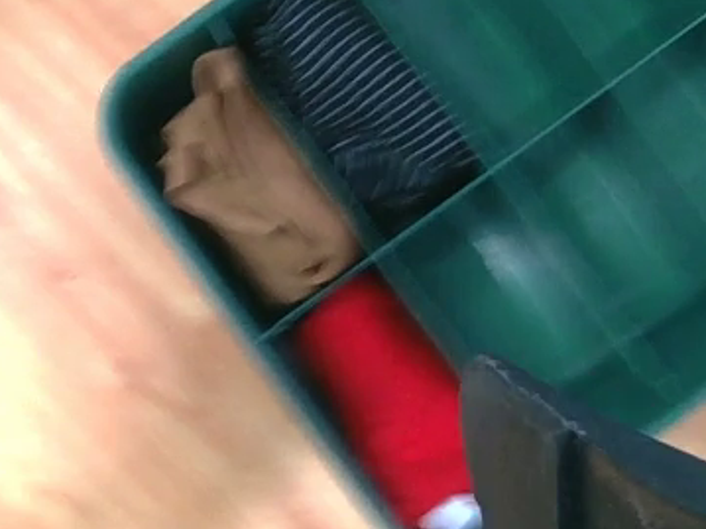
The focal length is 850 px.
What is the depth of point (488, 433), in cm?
12.8
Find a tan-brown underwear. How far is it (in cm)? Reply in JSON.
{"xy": [242, 185], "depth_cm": 33.7}
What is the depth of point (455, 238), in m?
0.410
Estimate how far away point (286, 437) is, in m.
0.412
